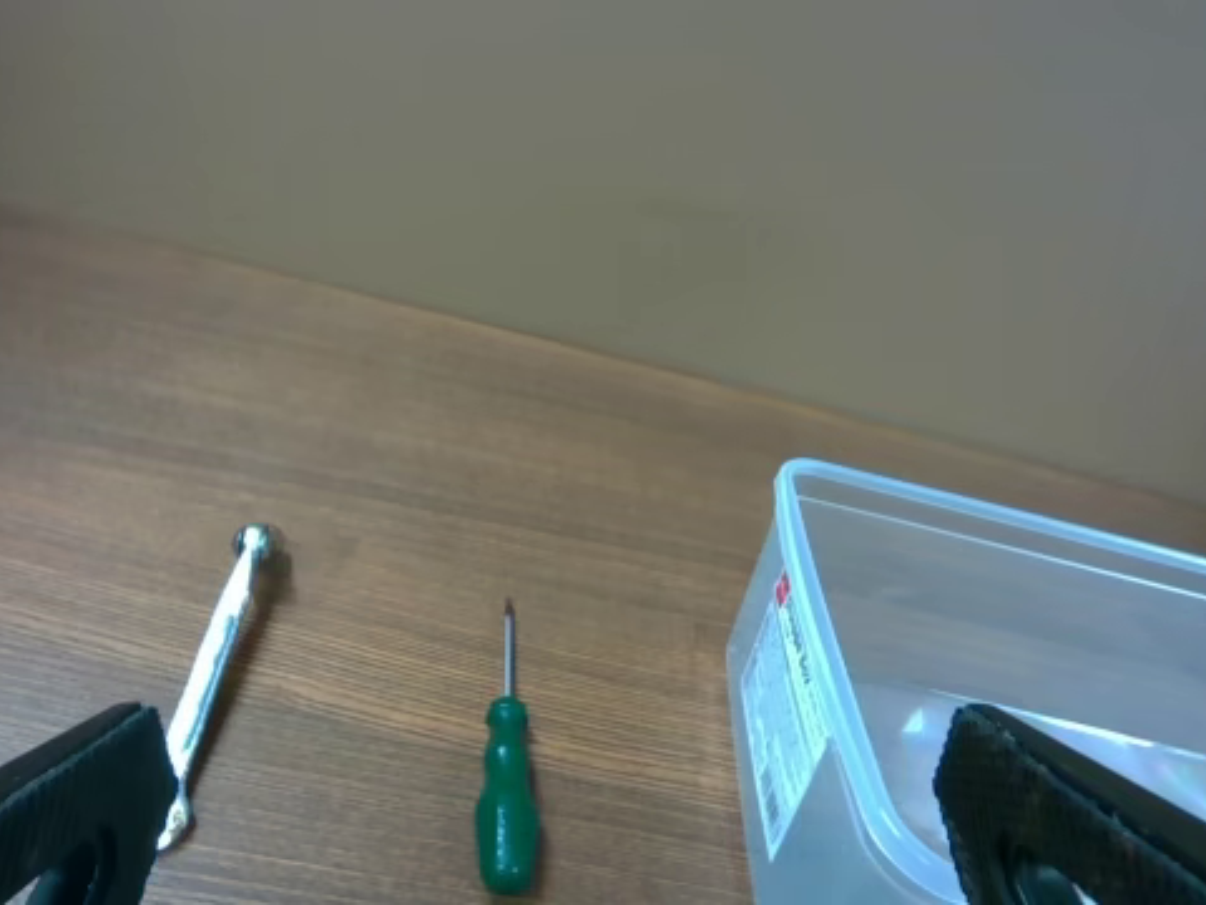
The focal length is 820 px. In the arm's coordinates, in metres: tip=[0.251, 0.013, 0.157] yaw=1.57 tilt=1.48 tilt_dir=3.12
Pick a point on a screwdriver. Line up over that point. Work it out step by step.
Screwdriver: at (506, 805)
Going straight down, the gripper lands: below the image
Gap right in the image ≈ 0.020 m
Gap up in the image ≈ 0.101 m
Image right, in the arm's axes = (cos(yaw), sin(yaw)) = (cos(1.57), sin(1.57)) = (0.001, 1.000)
Image up, in the arm's axes = (-sin(yaw), cos(yaw)) = (-1.000, 0.001)
Move = gap right * image right + gap up * image up = 0.020 * (0.001, 1.000) + 0.101 * (-1.000, 0.001) = (-0.101, 0.020) m
New position = tip + move = (0.251, 0.013) + (-0.101, 0.020) = (0.150, 0.033) m
Distance to move = sqrt((-0.101)^2 + 0.020^2) = 0.103 m
Lined up before moving (within 0.02 m)? 0.103 >= 0.02, so no
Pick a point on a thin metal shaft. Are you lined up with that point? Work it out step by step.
Thin metal shaft: at (506, 599)
Going straight down, the gripper lands: below the image
Gap right in the image ≈ 0.015 m
Gap up in the image ≈ 0.215 m
Image right, in the arm's axes = (cos(yaw), sin(yaw)) = (cos(1.57), sin(1.57)) = (0.001, 1.000)
Image up, in the arm's axes = (-sin(yaw), cos(yaw)) = (-1.000, 0.001)
Move = gap right * image right + gap up * image up = 0.015 * (0.001, 1.000) + 0.215 * (-1.000, 0.001) = (-0.215, 0.015) m
New position = tip + move = (0.251, 0.013) + (-0.215, 0.015) = (0.036, 0.028) m
Distance to move = sqrt((-0.215)^2 + 0.015^2) = 0.216 m
Lined up (within 0.02 m)? 0.216 >= 0.02, so no
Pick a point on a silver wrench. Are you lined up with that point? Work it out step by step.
Silver wrench: at (255, 541)
Going straight down, the gripper lands: below the image
Gap right in the image ≈ -0.092 m
Gap up in the image ≈ 0.202 m
Image right, in the arm's axes = (cos(yaw), sin(yaw)) = (cos(1.57), sin(1.57)) = (0.001, 1.000)
Image up, in the arm's axes = (-sin(yaw), cos(yaw)) = (-1.000, 0.001)
Move = gap right * image right + gap up * image up = -0.092 * (0.001, 1.000) + 0.202 * (-1.000, 0.001) = (-0.202, -0.092) m
New position = tip + move = (0.251, 0.013) + (-0.202, -0.092) = (0.049, -0.079) m
Distance to move = sqrt((-0.202)^2 + (-0.092)^2) = 0.222 m
Lined up (within 0.02 m)? 0.222 >= 0.02, so no
